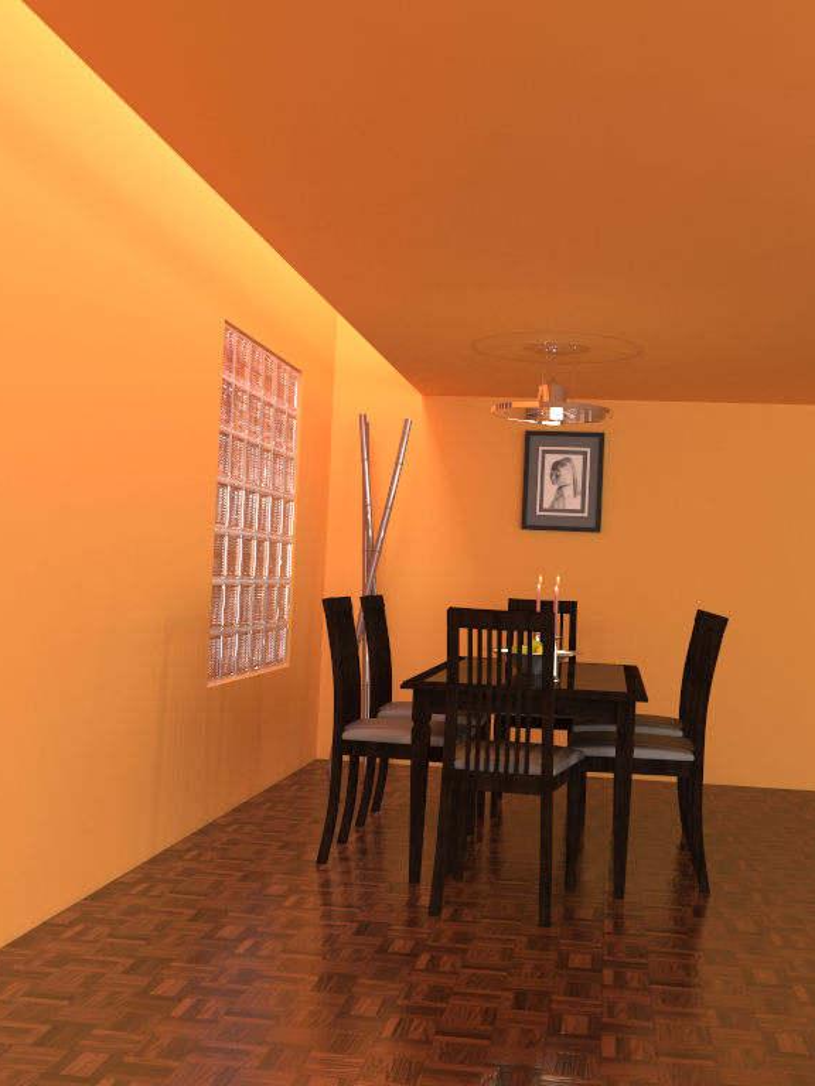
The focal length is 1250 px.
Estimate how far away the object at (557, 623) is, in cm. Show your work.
Endpoints: (557, 576), (556, 682)
Actual size ≈ 32.4 cm
Apparent size = √((557 − 556)² + (682 − 576)²) = 106 px
Distance = focal length × actual size ÷ apparent size = 1250 × 32.4 ÷ 106 = 382.1 cm
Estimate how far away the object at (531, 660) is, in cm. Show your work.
Endpoints: (489, 649), (560, 668)
Actual size ≈ 24.1 cm
Apparent size = √((560 − 489)² + (668 − 649)²) = 73 px
Distance = focal length × actual size ÷ apparent size = 1250 × 24.1 ÷ 73 = 412.7 cm
